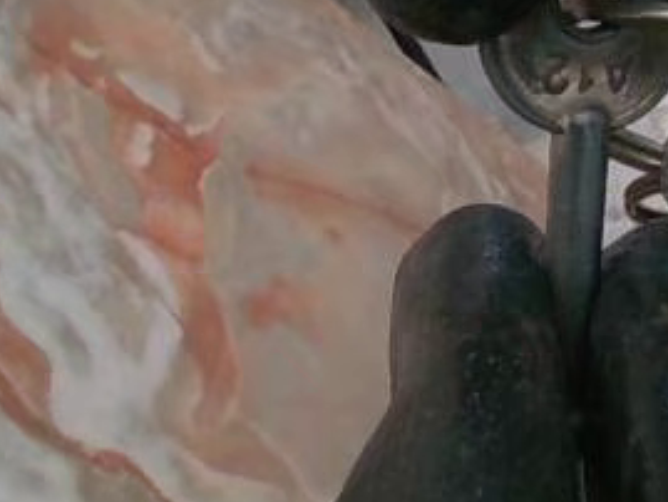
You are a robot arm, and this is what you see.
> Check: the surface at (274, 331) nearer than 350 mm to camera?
No.
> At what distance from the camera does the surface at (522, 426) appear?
6.5 cm.
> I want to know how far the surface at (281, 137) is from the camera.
52.1 cm.
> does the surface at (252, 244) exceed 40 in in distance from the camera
No.
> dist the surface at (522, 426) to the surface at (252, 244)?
40.6 cm.
